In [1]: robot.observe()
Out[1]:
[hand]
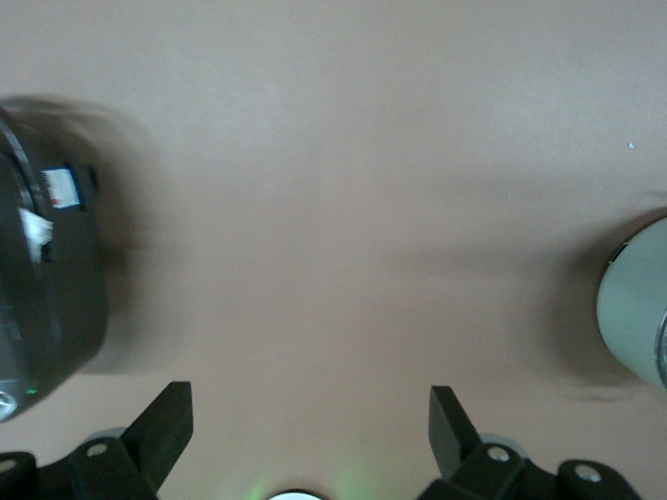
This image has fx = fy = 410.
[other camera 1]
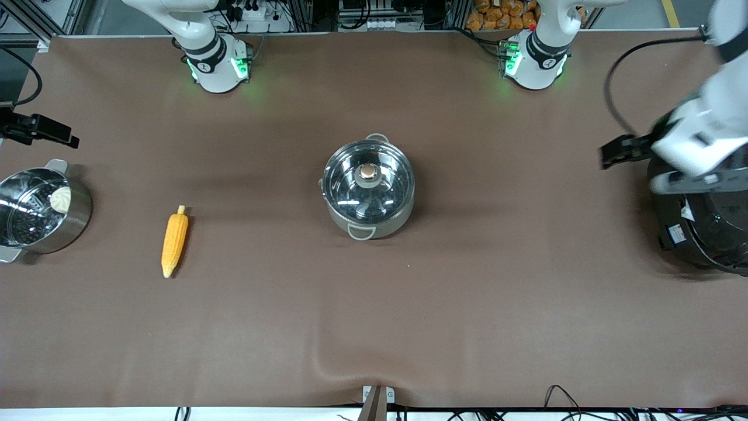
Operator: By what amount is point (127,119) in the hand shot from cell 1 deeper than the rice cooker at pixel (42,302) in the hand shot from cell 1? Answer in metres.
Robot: 0.099m
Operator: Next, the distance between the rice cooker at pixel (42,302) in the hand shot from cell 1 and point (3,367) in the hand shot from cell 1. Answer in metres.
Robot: 0.077m
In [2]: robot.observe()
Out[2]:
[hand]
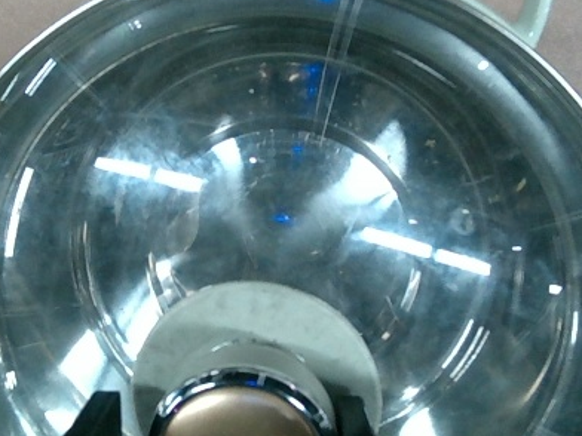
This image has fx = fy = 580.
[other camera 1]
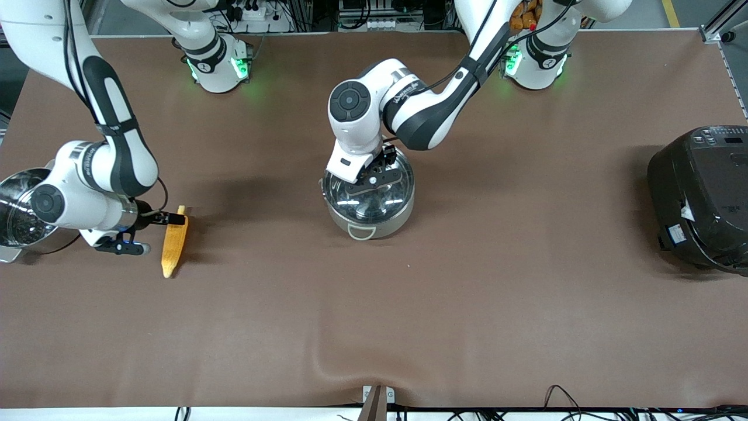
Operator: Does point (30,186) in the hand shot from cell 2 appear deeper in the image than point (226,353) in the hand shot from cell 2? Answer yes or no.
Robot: yes
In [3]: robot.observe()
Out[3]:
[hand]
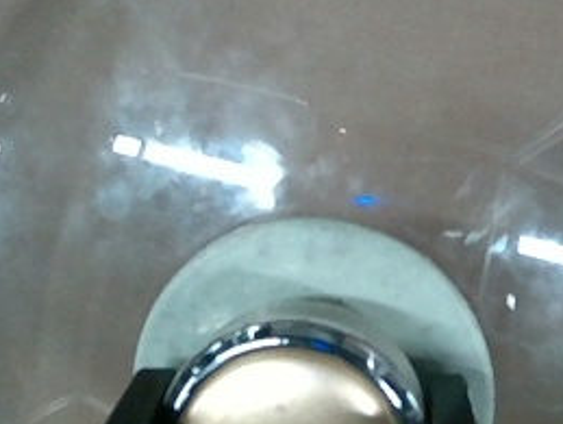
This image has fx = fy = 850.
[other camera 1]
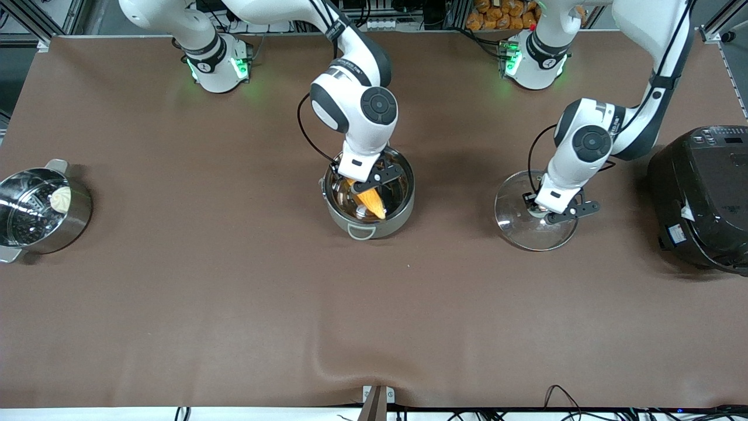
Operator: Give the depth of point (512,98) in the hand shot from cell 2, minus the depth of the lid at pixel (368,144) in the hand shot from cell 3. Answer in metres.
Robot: -0.027m
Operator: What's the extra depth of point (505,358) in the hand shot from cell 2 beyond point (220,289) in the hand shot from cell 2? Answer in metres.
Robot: 0.062m
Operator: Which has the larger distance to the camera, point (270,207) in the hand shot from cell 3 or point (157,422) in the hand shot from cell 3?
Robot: point (270,207) in the hand shot from cell 3
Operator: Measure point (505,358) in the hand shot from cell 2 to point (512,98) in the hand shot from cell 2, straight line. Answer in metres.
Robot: 0.095m
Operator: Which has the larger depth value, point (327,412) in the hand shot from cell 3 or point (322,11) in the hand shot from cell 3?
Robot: point (322,11) in the hand shot from cell 3
